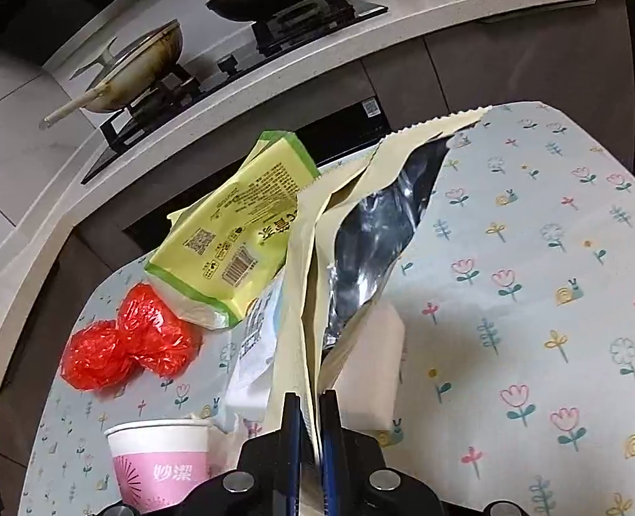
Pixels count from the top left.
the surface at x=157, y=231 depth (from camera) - 79.5 centimeters
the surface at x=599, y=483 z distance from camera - 12.1 centimeters
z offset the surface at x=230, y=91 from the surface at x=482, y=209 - 36.4 centimeters
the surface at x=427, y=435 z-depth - 18.2 centimeters
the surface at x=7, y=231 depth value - 71.3 centimeters
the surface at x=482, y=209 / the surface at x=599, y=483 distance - 20.6 centimeters
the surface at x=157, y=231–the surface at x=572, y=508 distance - 83.6 centimeters
